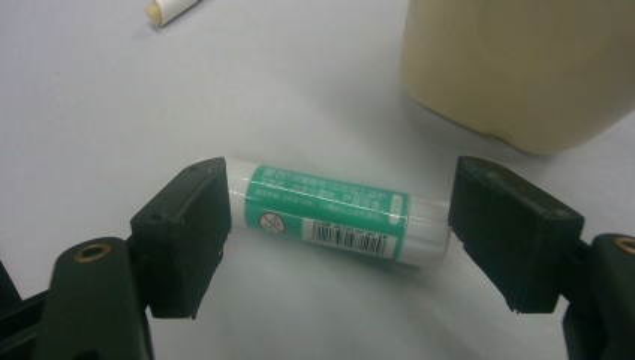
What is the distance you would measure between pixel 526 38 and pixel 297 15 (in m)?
0.127

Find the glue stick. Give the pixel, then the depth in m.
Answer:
[337,218], 0.111 m

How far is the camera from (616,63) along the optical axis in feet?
0.278

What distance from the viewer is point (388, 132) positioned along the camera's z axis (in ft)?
0.488

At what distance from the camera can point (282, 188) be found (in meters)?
0.116

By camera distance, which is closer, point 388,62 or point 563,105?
point 563,105

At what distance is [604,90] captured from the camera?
3.67 inches

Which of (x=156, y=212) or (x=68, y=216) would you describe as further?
(x=68, y=216)

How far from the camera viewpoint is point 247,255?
0.436 feet

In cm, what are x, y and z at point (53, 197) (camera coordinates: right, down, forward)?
(-12.4, 0.8, 15.2)

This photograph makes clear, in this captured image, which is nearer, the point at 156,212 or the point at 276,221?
the point at 156,212

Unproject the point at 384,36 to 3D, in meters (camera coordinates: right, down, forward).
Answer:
(0.035, -0.075, 0.171)

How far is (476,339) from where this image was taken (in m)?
0.114

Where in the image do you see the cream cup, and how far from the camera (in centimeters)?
(517, 60), 9.8 centimeters

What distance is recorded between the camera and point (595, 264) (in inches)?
2.45

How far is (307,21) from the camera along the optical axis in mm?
179

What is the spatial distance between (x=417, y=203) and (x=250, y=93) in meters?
0.100

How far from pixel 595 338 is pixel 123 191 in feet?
0.553

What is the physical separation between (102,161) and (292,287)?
0.366 ft
